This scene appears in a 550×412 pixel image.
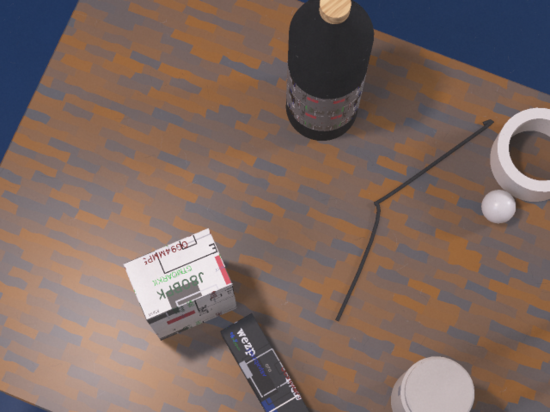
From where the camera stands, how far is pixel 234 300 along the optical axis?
1.320 meters

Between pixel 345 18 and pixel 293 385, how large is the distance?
42.3 cm

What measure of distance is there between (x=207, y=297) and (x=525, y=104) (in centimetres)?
48.4

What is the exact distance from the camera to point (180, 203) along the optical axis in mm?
1407

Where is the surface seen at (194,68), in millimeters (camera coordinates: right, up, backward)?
(-99, 170, -1448)

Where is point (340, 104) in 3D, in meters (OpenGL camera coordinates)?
(0.073, 0.112, -1.301)

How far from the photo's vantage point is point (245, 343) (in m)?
1.327

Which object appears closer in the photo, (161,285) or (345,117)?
(161,285)

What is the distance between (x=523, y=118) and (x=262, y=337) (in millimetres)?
401

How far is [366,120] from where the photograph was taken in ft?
4.702

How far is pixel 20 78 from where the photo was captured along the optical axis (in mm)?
2175

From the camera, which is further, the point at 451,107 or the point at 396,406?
the point at 451,107

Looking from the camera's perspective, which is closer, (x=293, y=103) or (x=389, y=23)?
(x=293, y=103)

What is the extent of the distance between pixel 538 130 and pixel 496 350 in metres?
0.274

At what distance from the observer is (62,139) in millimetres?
1426

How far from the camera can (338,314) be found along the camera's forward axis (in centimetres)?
137.2

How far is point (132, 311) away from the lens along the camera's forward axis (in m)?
1.376
